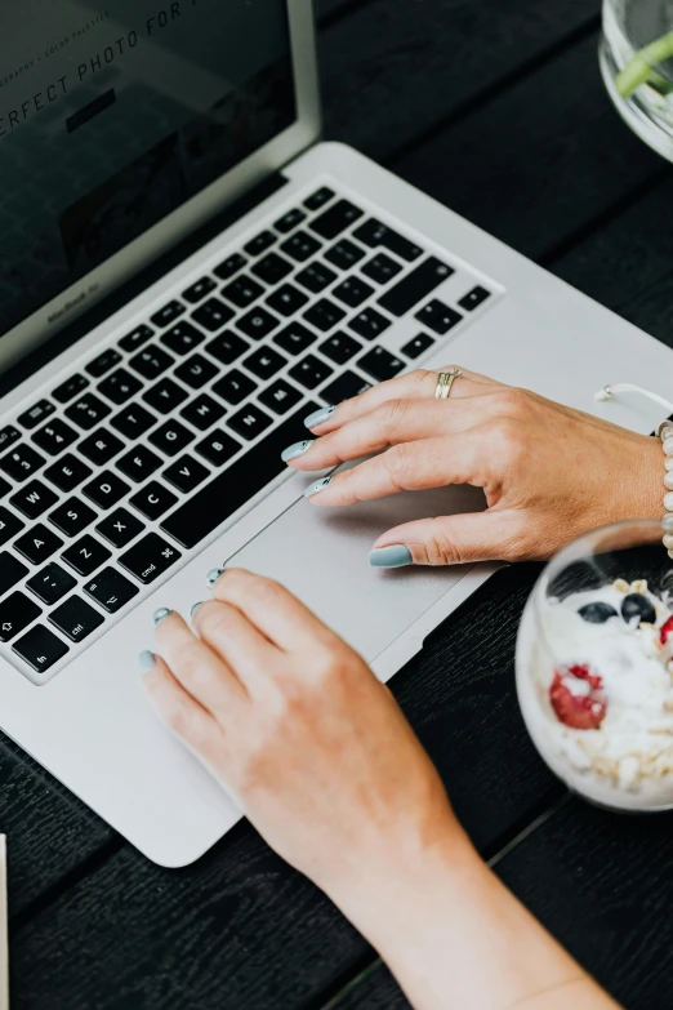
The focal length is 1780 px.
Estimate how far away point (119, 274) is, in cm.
84.2
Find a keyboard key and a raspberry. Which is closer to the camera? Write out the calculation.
Keyboard key: pixel (235, 484), depth: about 77.9 cm
Raspberry: pixel (578, 702), depth: about 66.8 cm
Comparison: 66.8 < 77.9
Closer to the camera: raspberry
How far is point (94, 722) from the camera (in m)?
0.72
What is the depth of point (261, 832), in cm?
68.8
